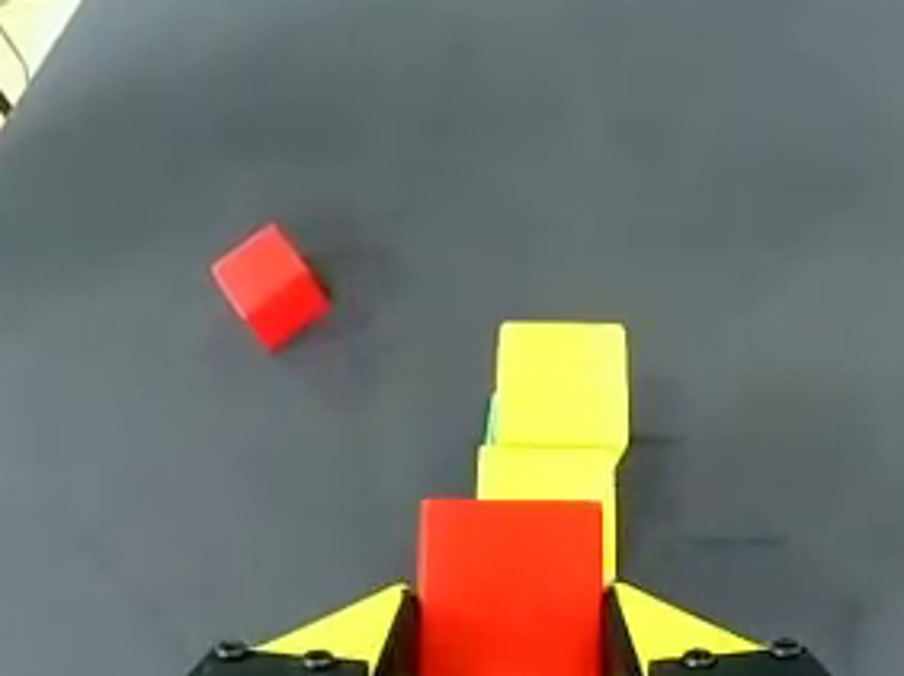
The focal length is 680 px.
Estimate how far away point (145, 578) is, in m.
0.21
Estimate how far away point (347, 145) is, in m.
0.29
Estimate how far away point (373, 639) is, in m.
0.09
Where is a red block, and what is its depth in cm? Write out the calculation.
Pixel: (508, 594)
Opposite edges: (418, 591), (601, 591)
Size in pixels = 601 - 418 = 183 px
Real size: about 3.0 cm
Depth = focal length * real size / size in pixels = 680 * 3.0 / 183 = 11.1 cm
